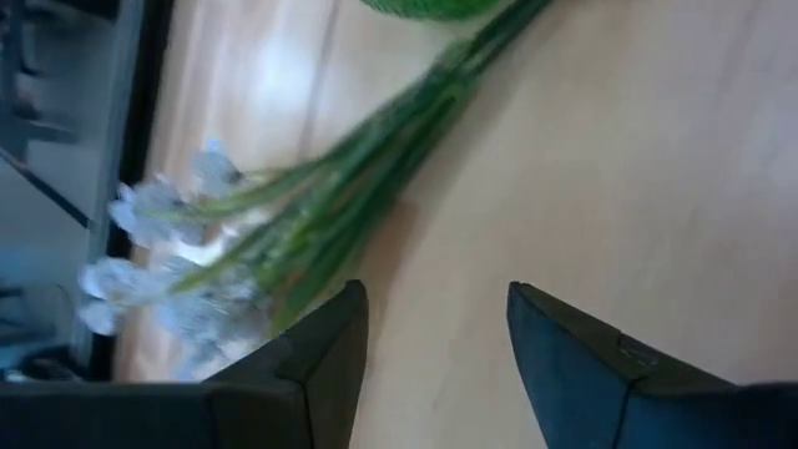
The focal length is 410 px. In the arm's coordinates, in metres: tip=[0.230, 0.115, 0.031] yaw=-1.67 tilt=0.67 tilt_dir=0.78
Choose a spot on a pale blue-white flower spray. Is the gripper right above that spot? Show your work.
Pale blue-white flower spray: pixel (269, 237)
Where the gripper would land: (492, 287)
Gap right in the picture ≈ -0.092 m
Gap up in the picture ≈ 0.019 m
Picture right, in the arm's axes = (cos(yaw), sin(yaw)) = (cos(-1.67), sin(-1.67)) = (-0.099, -0.995)
Picture up, in the arm's axes = (-sin(yaw), cos(yaw)) = (0.995, -0.099)
Move = gap right · picture right + gap up · picture up = -0.092 · (-0.099, -0.995) + 0.019 · (0.995, -0.099) = (0.028, 0.090) m
Target = tip + move = (0.230, 0.115) + (0.028, 0.090) = (0.258, 0.205) m
Length of the move = √(0.028² + 0.090²) = 0.094 m
Lined up (within 0.02 m)? 0.094 ≥ 0.02, so no
